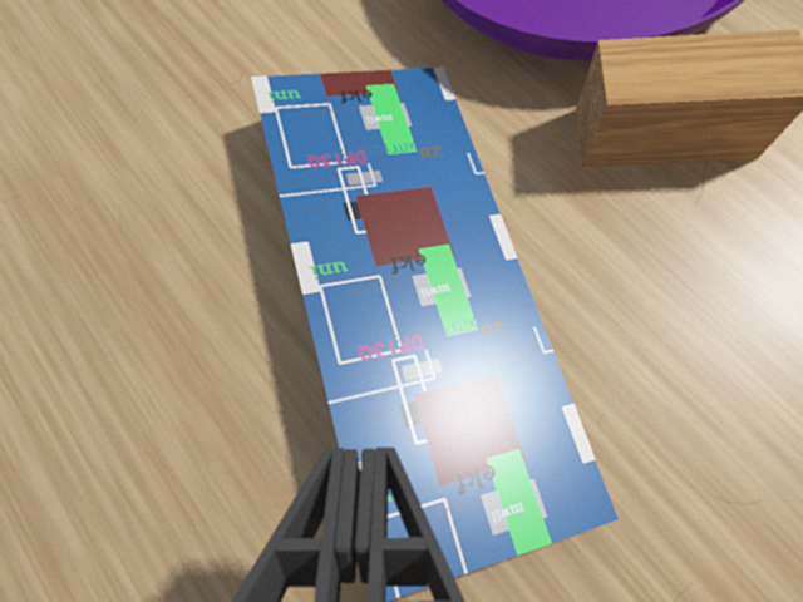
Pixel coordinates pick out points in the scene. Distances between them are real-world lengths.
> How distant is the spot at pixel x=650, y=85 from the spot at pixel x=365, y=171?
3.4 inches
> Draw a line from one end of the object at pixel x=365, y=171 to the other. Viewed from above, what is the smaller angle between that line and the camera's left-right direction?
74°
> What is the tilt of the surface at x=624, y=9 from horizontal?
0°
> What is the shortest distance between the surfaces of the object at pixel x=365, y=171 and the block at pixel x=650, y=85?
1.2 inches
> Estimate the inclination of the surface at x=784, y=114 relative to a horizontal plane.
90°
